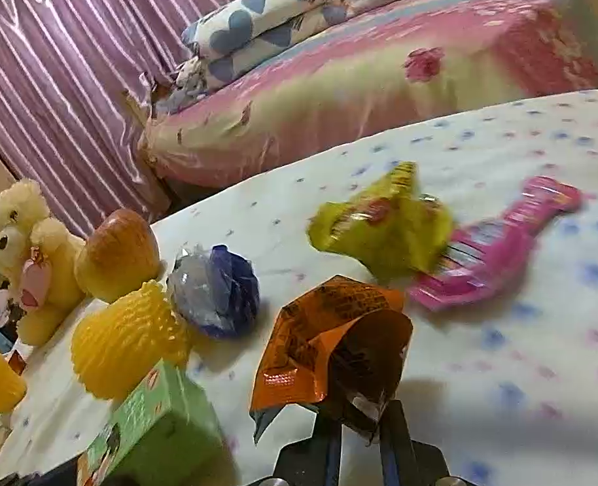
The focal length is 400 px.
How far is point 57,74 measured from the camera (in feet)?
5.638

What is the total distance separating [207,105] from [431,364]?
1.334 meters

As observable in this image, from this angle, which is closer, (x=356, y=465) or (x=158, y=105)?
(x=356, y=465)

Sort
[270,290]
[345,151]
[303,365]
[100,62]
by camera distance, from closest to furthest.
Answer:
[303,365]
[270,290]
[345,151]
[100,62]

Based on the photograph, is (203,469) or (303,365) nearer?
(303,365)

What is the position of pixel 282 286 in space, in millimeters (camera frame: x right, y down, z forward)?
(-10, 24, 229)

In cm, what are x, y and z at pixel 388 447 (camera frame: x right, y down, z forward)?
(2.0, 4.7, 8.3)

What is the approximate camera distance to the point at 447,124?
28.1cm

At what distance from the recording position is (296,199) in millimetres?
310

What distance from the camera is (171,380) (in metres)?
0.155

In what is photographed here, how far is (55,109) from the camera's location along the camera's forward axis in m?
1.770

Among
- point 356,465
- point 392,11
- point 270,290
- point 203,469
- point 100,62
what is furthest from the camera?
point 100,62

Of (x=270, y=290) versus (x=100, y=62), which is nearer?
(x=270, y=290)

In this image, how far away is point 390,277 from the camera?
0.589 ft

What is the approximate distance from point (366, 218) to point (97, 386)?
0.185 metres

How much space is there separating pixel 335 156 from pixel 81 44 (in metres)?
2.127

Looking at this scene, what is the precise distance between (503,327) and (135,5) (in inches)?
96.78

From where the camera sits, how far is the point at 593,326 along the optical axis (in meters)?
0.108

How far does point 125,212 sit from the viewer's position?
0.347 metres

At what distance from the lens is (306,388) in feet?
0.284

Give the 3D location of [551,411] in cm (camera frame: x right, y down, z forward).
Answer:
(7.6, 4.9, 9.6)

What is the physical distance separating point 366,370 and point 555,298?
8.2cm

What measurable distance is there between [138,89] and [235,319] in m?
2.230
